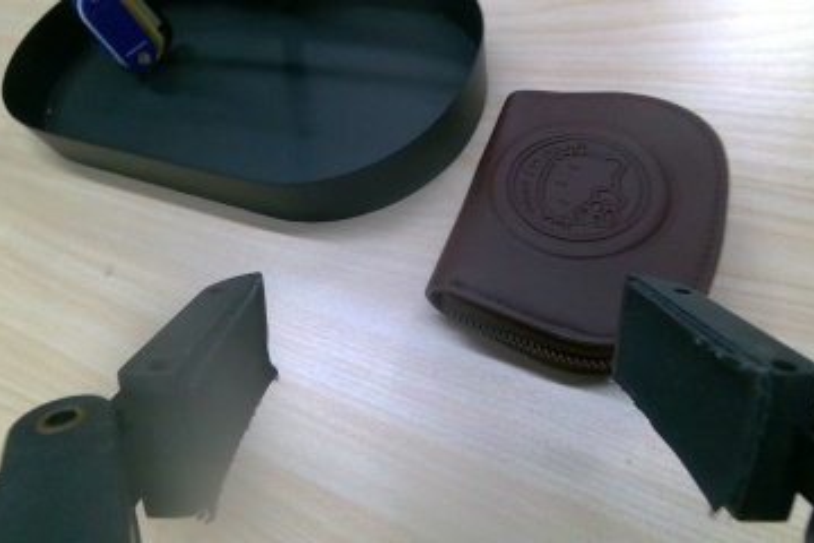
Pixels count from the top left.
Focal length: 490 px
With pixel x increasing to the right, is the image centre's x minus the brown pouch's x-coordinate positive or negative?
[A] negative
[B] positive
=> [A]
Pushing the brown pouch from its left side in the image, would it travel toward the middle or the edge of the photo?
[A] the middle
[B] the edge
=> [B]
